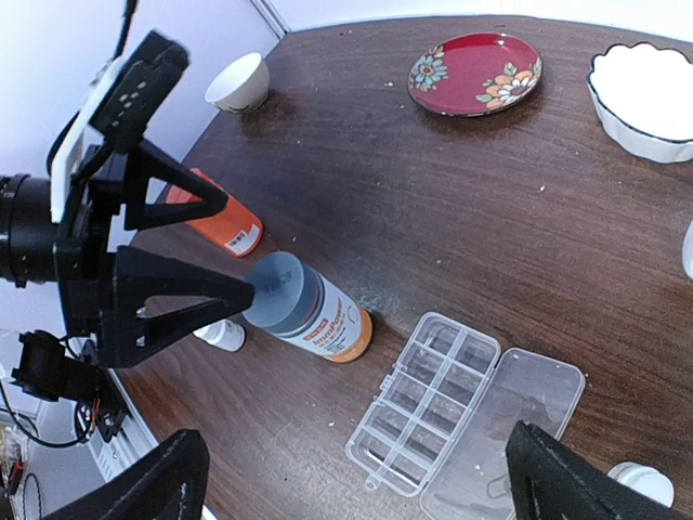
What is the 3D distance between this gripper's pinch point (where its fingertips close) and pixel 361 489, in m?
0.196

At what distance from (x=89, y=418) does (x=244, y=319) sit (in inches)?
13.30

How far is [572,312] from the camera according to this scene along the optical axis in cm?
23.5

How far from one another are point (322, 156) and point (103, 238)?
30.8 cm

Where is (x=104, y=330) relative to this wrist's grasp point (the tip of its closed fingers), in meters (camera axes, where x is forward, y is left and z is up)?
(0.044, 0.112, 0.022)

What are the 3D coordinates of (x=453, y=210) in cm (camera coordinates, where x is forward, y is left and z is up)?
(31.8, -9.0, 4.1)

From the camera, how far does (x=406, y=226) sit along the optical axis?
0.333 meters

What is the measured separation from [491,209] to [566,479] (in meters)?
0.265

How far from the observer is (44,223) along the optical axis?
0.133 metres

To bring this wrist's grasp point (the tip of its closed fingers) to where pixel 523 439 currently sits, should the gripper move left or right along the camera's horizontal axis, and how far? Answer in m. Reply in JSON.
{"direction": "right", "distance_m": 0.047}

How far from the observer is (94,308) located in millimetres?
141

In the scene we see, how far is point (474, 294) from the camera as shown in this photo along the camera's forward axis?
0.908 feet

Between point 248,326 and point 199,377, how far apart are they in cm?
8.5

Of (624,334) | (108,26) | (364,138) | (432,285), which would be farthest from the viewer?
(108,26)

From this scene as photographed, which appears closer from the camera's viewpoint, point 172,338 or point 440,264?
point 172,338

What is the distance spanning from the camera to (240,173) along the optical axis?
49.5 cm

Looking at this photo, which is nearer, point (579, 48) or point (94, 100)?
point (94, 100)

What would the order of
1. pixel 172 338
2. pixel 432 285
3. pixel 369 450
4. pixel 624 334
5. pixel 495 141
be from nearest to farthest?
pixel 172 338
pixel 624 334
pixel 369 450
pixel 432 285
pixel 495 141

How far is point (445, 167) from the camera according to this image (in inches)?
13.49

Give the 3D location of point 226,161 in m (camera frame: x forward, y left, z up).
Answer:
(0.530, 0.192, 0.146)

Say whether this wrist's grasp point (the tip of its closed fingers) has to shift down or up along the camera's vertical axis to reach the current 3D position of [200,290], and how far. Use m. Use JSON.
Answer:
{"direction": "up", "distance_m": 0.039}

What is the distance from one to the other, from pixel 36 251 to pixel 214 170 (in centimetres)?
43.0

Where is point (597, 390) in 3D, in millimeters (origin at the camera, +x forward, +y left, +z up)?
(203, -169, -92)

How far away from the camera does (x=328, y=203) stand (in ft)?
1.278

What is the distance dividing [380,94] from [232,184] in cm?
23.7

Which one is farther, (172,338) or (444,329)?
(444,329)

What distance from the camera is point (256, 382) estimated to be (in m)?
0.330
